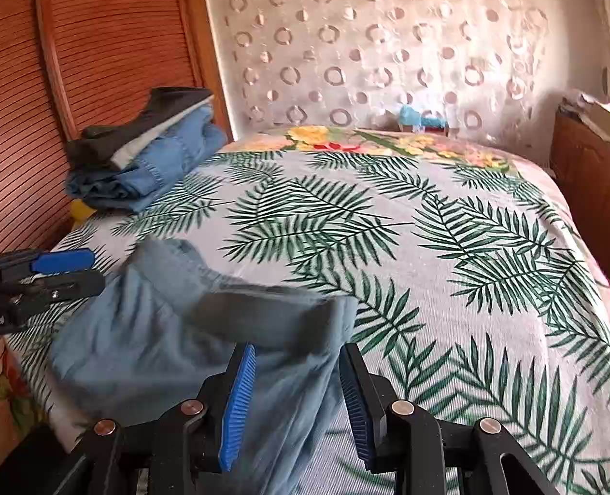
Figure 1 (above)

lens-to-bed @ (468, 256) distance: 24.7 centimeters
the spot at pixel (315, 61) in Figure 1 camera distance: 185.6 centimeters
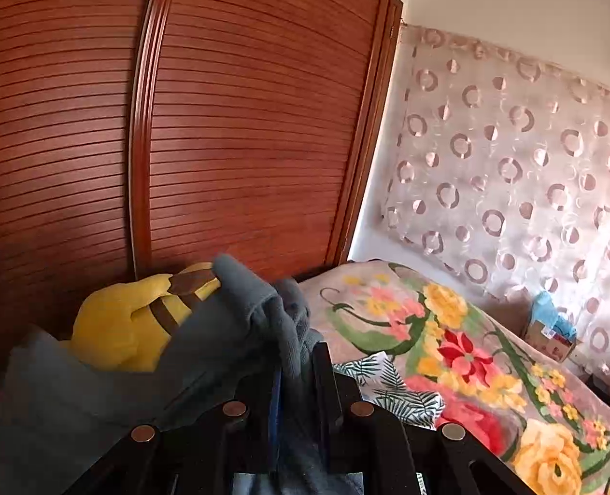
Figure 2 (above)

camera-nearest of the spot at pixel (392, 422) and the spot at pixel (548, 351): The spot at pixel (392, 422)
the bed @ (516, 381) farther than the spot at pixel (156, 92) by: 17.3 centimeters
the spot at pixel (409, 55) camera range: 165.4 centimeters
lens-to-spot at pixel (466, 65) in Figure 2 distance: 141.1 centimeters
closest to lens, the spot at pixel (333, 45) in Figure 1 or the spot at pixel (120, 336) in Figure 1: The spot at pixel (120, 336) in Figure 1
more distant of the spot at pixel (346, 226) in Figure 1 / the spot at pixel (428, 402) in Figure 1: The spot at pixel (346, 226) in Figure 1
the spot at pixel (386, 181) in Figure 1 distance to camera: 37.5 centimeters
